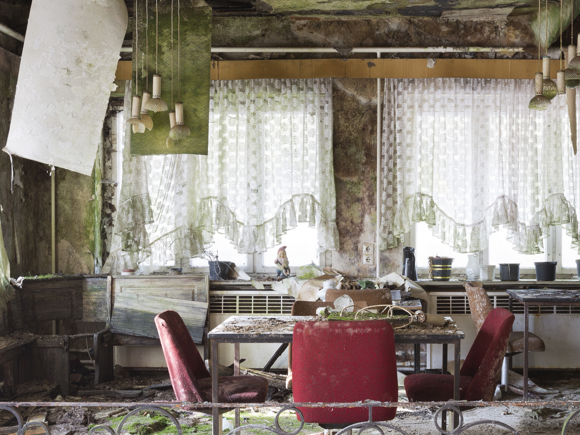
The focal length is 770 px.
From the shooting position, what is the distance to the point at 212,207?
7100 mm

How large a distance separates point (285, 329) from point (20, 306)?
3262mm

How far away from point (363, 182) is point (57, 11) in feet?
11.3

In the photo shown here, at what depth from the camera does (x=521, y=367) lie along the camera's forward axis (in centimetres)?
668

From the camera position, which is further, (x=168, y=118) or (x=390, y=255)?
(x=390, y=255)

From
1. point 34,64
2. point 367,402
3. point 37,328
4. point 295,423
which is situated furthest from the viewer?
point 37,328

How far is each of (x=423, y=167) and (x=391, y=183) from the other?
0.33 metres

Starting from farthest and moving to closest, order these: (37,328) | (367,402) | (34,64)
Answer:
(37,328), (34,64), (367,402)

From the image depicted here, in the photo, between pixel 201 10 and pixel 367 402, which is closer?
pixel 367 402

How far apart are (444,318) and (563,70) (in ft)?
6.49

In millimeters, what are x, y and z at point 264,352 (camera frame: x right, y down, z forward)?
(-222, 1210, 6922)

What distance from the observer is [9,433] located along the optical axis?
5.17 meters

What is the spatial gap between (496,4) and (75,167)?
4077mm

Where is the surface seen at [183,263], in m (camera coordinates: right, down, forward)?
(-0.97, 0.43, 7.27)

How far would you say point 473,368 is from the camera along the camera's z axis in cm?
434

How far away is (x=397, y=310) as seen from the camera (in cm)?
455

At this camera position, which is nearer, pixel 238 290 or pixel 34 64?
pixel 34 64

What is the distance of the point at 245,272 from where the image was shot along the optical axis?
7.25m

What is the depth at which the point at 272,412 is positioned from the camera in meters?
5.67

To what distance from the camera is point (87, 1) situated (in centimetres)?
451

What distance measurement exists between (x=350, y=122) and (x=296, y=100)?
54 centimetres

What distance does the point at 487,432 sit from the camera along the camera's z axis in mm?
4968

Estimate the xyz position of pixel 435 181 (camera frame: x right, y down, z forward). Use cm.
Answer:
(133, -33, 699)
